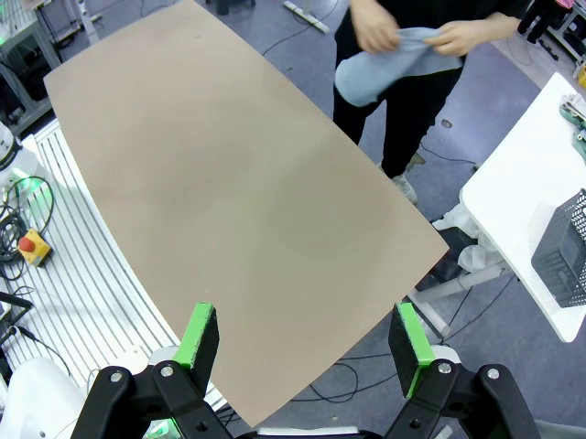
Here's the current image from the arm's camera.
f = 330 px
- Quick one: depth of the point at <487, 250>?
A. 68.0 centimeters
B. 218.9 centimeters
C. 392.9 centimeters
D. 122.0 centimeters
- D
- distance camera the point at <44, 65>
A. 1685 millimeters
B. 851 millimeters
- A
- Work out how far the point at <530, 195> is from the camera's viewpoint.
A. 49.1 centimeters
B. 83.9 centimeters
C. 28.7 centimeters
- B
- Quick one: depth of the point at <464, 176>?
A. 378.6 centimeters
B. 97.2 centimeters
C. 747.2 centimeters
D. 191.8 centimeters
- D
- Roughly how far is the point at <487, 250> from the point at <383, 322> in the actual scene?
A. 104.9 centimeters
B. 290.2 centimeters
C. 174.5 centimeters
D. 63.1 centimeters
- D
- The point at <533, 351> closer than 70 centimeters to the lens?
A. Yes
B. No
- B
